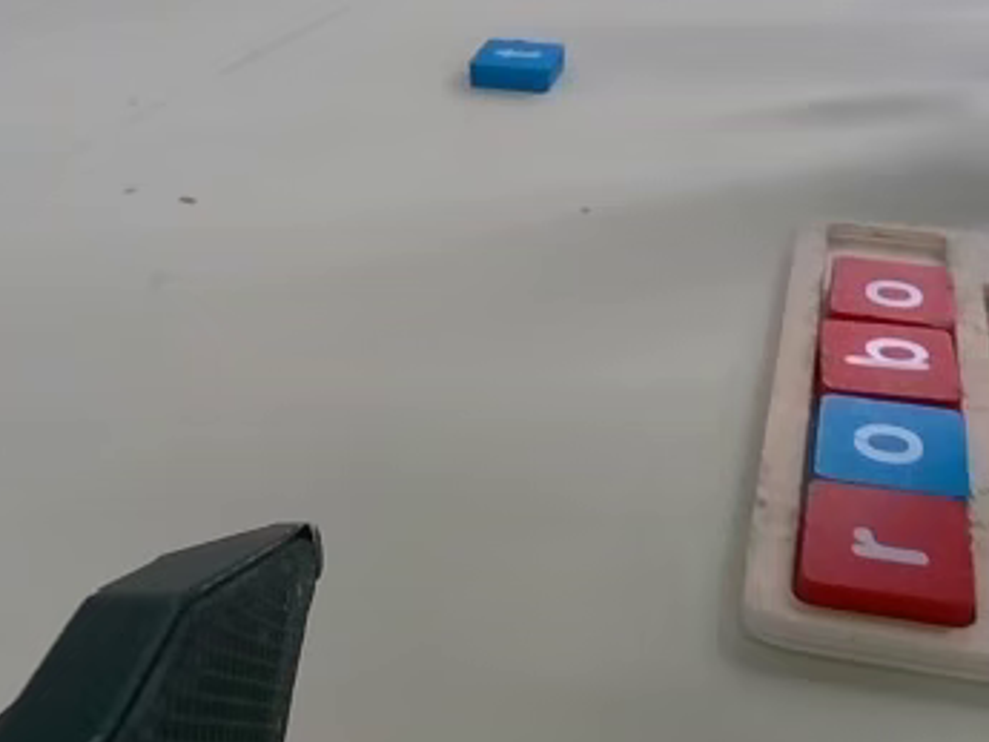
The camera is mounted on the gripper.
open gripper how much for the block near x=890, y=554?
(A) 3.0 cm (B) 1.7 cm (C) 5.3 cm (D) 9.5 cm
A
What's the depth to the block near x=890, y=554?
(A) 31.2 cm (B) 8.2 cm (C) 12.8 cm (D) 20.0 cm
D
